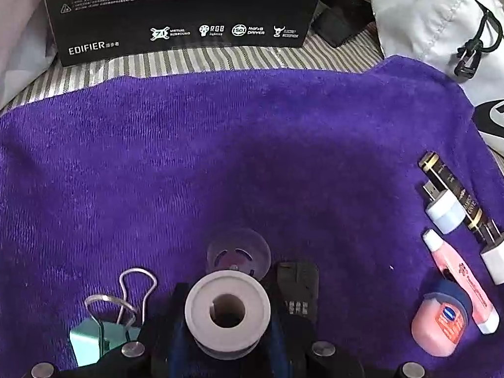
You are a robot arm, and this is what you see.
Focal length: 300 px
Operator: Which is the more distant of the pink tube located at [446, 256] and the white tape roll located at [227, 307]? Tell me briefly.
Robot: Looks like the pink tube.
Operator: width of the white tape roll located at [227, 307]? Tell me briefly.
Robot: Looks like 2.8 cm.
